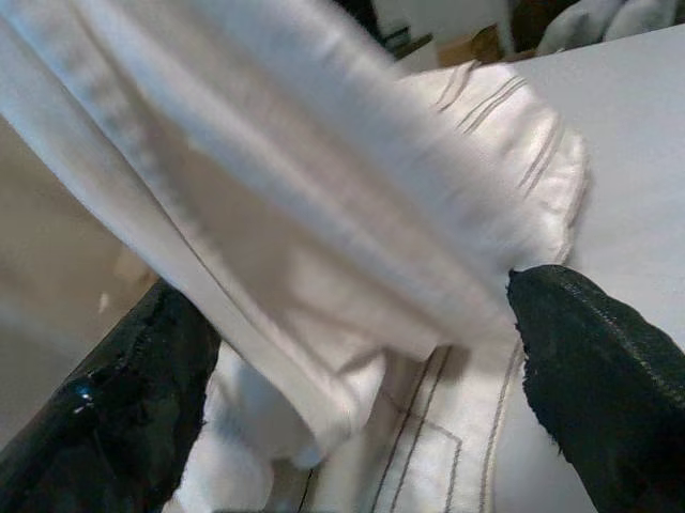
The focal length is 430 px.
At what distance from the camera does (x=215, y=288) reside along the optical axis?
8.2cm

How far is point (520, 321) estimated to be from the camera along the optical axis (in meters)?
0.095

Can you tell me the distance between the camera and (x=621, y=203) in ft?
0.906

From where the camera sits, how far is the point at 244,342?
0.088 metres

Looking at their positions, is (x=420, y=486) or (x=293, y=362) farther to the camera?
(x=420, y=486)

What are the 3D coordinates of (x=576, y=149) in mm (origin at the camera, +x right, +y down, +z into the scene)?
(173, -79, 312)

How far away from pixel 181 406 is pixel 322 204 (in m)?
0.049

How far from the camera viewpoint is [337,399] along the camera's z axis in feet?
0.345

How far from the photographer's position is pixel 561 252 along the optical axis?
239 mm

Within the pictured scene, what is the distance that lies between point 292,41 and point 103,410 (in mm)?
69

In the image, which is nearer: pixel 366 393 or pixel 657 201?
pixel 366 393

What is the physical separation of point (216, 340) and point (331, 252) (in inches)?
1.40

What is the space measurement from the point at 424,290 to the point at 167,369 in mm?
69

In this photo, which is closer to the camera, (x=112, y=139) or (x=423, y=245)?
(x=112, y=139)

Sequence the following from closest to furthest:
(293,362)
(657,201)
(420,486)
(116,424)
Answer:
(116,424) → (293,362) → (420,486) → (657,201)

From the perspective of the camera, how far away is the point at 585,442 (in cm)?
7.3

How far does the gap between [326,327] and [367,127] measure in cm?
5.2

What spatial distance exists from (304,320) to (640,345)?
6.9 cm

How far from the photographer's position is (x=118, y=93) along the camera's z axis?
0.071m

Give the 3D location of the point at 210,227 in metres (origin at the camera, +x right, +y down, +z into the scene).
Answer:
(-0.025, -0.006, 0.084)

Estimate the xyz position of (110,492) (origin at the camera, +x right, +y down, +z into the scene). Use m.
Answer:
(-0.032, 0.033, 0.061)

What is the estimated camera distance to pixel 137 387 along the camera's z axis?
65 mm

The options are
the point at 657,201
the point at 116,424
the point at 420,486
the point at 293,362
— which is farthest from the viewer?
the point at 657,201
